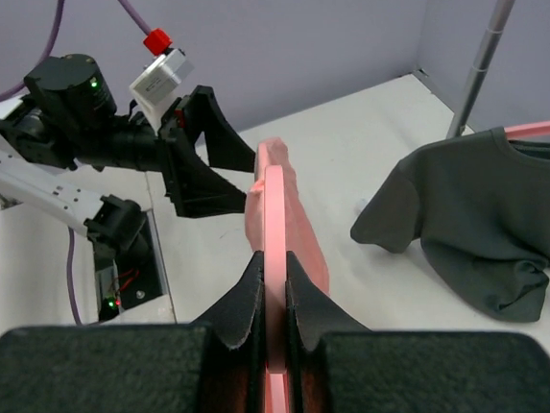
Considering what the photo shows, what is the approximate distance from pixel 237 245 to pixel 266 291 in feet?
1.984

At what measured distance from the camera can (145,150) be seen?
38.9 centimetres

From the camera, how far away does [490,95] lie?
0.776 metres

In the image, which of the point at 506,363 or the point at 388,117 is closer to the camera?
the point at 506,363

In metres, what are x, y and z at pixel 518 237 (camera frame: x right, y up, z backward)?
(0.371, -0.047, -0.564)

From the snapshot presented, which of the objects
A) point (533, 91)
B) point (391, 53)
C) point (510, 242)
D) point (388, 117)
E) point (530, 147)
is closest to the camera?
point (530, 147)

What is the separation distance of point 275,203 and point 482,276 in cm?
59.1

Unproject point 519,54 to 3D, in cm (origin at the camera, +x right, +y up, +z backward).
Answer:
(45.2, 28.1, -67.9)

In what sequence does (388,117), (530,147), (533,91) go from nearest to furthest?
(530,147), (533,91), (388,117)

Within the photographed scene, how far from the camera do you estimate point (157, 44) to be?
0.350 metres

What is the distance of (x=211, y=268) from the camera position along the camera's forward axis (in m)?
0.689

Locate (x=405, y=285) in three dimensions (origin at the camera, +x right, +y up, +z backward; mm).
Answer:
(217, -132, -624)

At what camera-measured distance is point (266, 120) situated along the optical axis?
96.4 cm

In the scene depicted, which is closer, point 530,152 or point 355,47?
point 530,152

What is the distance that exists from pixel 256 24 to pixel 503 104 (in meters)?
0.531

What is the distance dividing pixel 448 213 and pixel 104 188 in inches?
27.32

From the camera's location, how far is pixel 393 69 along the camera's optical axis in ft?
3.218

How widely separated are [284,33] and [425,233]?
0.521m

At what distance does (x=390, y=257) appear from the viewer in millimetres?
657

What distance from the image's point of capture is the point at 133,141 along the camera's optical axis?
15.28 inches

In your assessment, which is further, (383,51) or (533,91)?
(383,51)

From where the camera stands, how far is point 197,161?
0.382m

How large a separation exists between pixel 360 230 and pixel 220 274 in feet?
0.859
